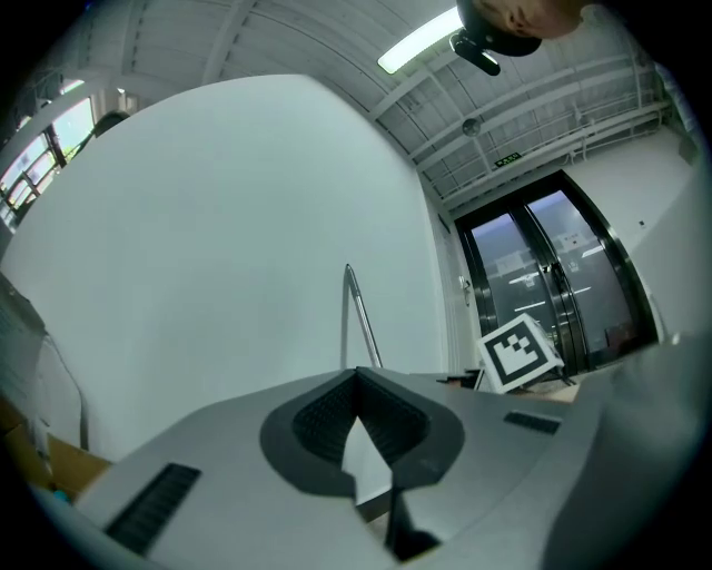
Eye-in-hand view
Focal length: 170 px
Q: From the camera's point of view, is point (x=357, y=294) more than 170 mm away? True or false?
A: True.
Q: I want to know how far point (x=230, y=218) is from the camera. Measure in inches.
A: About 11.0 in.
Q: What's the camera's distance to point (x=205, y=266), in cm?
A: About 23.2 cm.
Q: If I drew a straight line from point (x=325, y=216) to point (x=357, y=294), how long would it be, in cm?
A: About 25.0 cm.
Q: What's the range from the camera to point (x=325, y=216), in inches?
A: About 18.2 in.
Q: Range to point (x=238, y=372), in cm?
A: About 22.4 cm.
